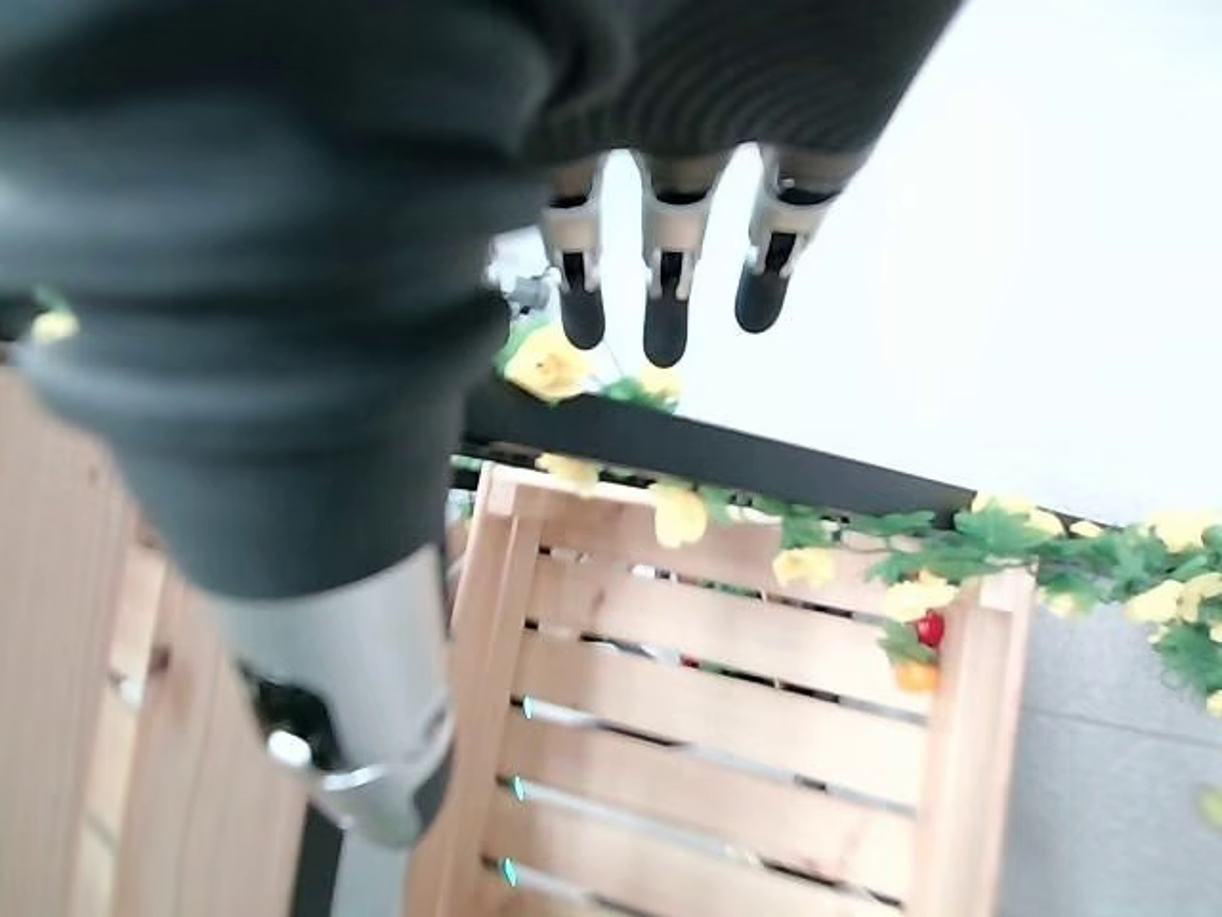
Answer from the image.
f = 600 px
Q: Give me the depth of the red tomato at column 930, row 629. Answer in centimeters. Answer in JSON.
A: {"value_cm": 50.5}
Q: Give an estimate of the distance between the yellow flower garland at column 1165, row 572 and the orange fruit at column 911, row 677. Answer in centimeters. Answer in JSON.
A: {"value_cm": 19.9}
